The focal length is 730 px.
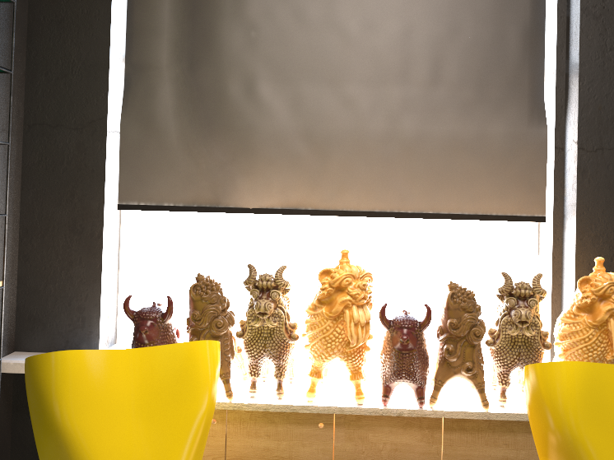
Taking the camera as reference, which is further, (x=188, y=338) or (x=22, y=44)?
(x=188, y=338)

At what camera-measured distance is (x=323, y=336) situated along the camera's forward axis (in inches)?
120

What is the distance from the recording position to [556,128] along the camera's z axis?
11.8 ft

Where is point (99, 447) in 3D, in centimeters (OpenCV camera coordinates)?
(-65, 68, 238)

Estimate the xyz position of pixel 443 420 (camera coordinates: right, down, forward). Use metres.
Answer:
(0.57, 0.80, 3.11)

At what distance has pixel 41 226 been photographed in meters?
3.79

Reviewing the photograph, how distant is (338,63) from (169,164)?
1008 mm

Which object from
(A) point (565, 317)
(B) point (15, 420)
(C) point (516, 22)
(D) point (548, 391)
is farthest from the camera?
(B) point (15, 420)

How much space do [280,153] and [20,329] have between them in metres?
1.61

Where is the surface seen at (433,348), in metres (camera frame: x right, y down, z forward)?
(0.69, 0.64, 3.99)

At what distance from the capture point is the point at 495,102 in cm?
363

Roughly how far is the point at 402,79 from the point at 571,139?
2.90 ft

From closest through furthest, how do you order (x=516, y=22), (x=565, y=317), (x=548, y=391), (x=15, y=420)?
(x=548, y=391) → (x=565, y=317) → (x=516, y=22) → (x=15, y=420)

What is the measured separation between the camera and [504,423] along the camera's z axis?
3090 millimetres

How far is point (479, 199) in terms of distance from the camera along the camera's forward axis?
3.66m

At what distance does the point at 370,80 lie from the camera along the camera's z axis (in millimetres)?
3659

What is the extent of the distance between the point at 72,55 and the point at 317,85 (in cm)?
127

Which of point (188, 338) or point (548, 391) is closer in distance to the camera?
point (548, 391)

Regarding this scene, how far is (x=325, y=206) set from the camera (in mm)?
3704

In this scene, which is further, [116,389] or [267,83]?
[267,83]

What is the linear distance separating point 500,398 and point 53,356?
1.83m

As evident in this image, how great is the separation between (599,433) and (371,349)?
69.0 inches

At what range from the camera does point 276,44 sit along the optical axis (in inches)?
144
